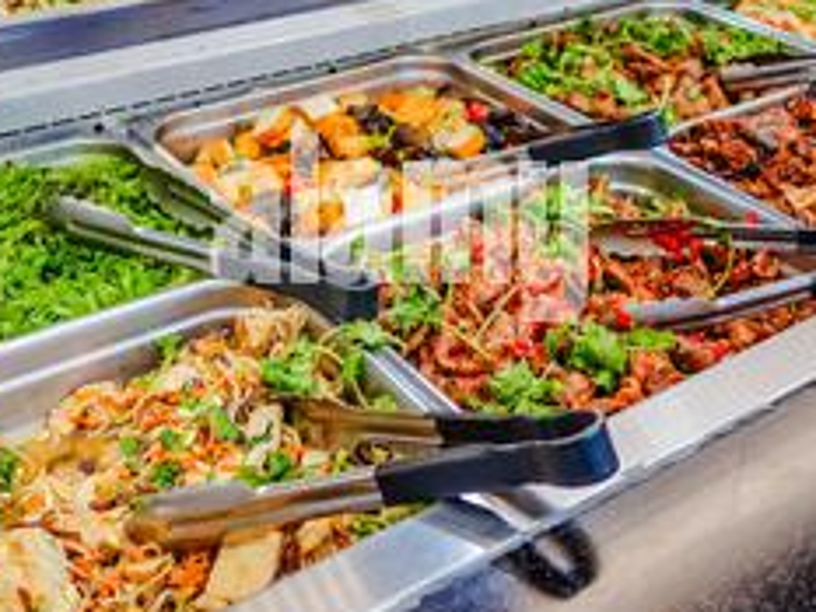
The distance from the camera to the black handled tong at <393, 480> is 55.0 cm.
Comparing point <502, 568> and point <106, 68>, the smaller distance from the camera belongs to point <502, 568>.
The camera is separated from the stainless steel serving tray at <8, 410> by 65.6 cm.
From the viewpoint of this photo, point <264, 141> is 85.4 cm away.
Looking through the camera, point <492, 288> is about 72.7 cm away.
